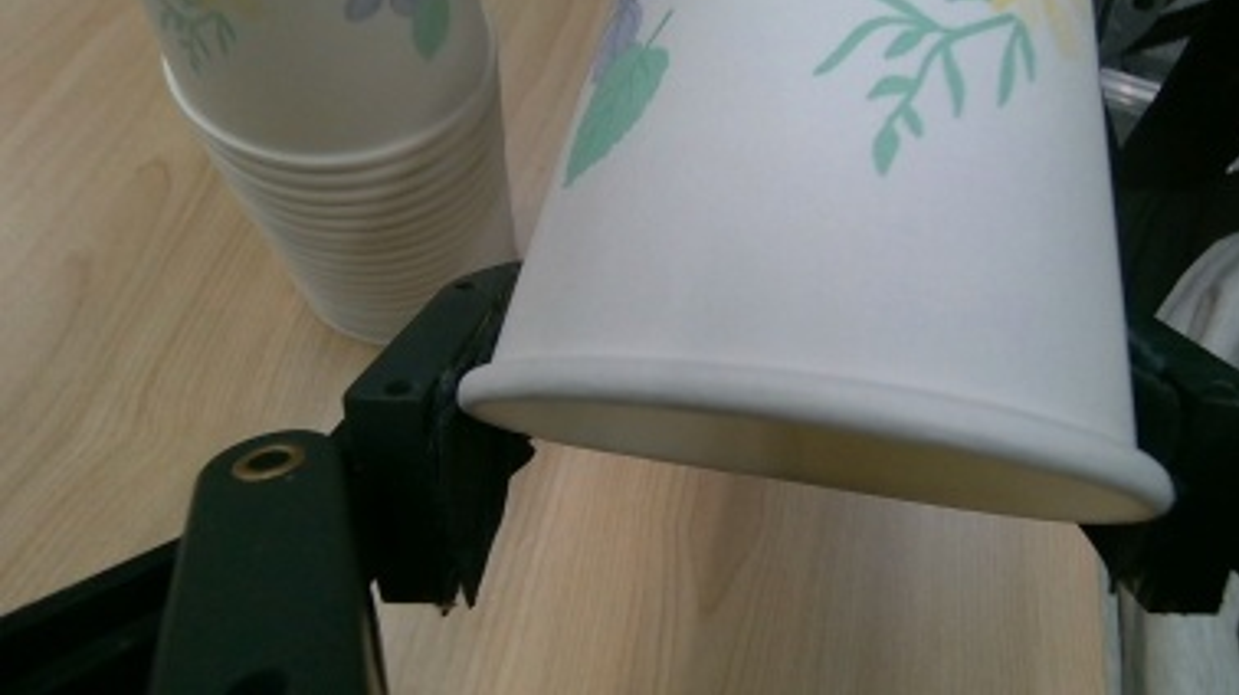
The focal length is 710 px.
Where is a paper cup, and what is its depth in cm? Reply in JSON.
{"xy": [817, 309], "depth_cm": 5.8}
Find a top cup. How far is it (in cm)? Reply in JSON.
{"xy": [316, 11], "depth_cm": 12.7}
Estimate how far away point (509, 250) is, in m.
0.242
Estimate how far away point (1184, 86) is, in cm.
28.7
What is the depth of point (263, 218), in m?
0.175
